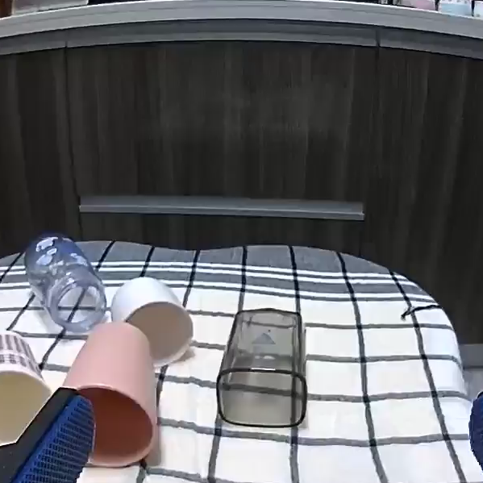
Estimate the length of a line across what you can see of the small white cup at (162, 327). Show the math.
Physical size ≈ 8.2 cm
Edges: (124, 284), (184, 351)
Size in the image = sqrt((184 - 124)^2 + (351 - 284)^2) = 90 px
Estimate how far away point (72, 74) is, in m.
0.87
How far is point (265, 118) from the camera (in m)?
0.91
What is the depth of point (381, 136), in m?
0.92
